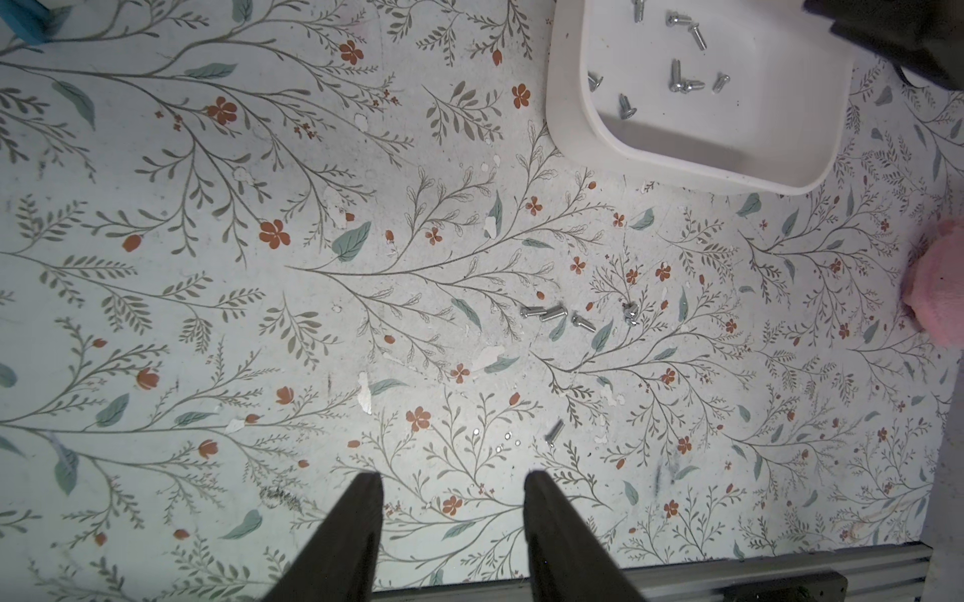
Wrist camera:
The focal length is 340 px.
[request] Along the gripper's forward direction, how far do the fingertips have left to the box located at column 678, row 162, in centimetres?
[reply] 17.4
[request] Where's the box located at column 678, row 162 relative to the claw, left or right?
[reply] right
